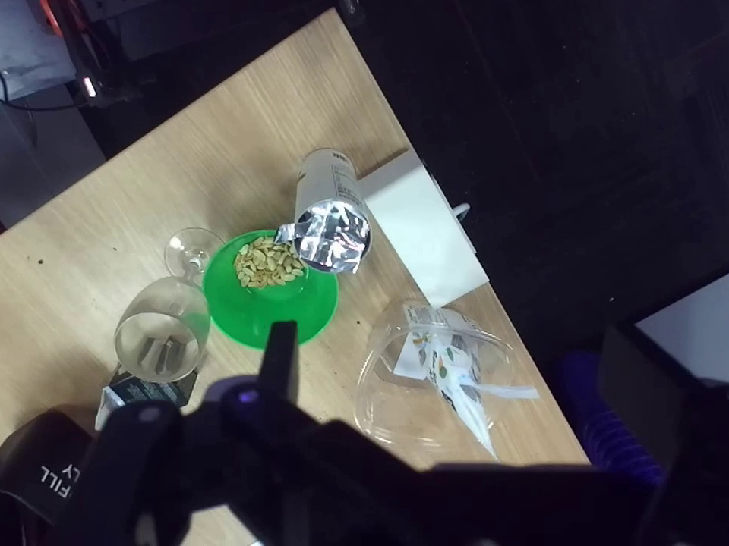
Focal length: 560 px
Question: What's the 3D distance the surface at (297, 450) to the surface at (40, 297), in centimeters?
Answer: About 72.6 cm

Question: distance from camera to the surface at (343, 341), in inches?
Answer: About 29.6 in

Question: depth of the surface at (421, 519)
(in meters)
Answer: About 0.074 m

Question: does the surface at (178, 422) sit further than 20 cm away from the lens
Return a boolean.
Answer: False

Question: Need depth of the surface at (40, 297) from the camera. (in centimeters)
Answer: About 69.6 cm

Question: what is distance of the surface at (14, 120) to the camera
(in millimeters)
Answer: About 992 mm

